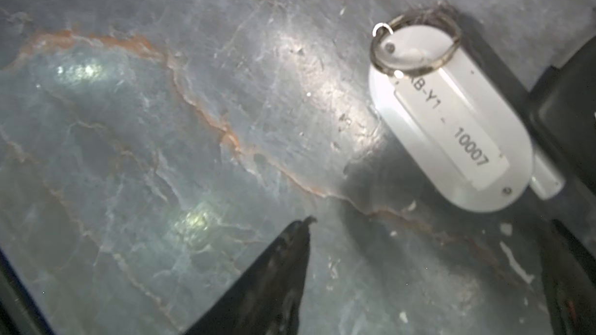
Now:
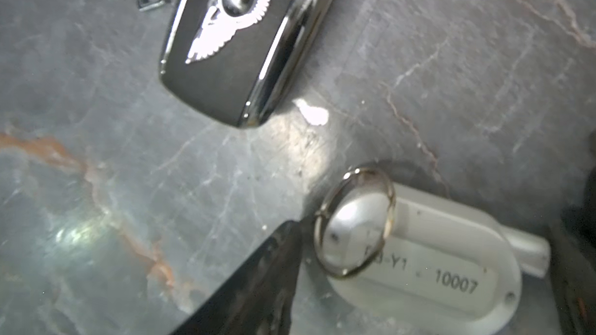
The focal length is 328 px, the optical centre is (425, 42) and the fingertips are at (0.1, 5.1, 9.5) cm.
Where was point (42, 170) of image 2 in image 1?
[137, 63]
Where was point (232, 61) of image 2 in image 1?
out of view
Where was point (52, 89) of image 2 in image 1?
out of view
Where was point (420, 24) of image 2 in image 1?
out of view
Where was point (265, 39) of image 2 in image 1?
out of view
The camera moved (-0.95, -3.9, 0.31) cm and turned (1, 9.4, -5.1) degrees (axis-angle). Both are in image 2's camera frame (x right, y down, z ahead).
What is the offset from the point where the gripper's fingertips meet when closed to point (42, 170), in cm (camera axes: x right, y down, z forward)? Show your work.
In image 1: (137, 63)
Lens distortion: small
Corrected for the turn = (137, 63) rotated by (-1, -9.4, 5.1) degrees = (23, 40)
Shift in y = 40 - 170 = -130 px
Pixels from centre = 40 - 42 = -2 px
Depth = (focal length * move down - pixels from centre * move ahead) / shift = (328 * (-3.9) - (-2) * 0.31) / (-130) = (-1279.2 - (-0.62)) / (-130) = -1278.58 / (-130) = 9.8 cm
Right of the camera ~ -11.4 cm
Down from the camera ~ 3.6 cm
From the fingertips = (right, down, depth) - fingertips = (-11.4, 3.6, 9.8) - (0.1, 5.1, 9.5) = (-11.5, -1.5, 0.3) cm
Between the fingers? no
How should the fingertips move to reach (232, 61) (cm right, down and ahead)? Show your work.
In image 1: out of view, so can't triangulate
Estimated depth ~ 8.3 cm
Right of the camera = (x - centre x) * depth / focal length = (232 - 425) * 8.3 / 328 = -4.9 cm
Down from the camera = (y - centre y) * depth / focal length = (61 - 42) * 8.3 / 328 = 0.5 cm
From the fingertips = (right, down, depth) - fingertips = (-4.9, 0.5, 8.3) - (0.1, 5.1, 9.5) = (-5.0, -4.6, -1.2) cm
Between the fingers? no
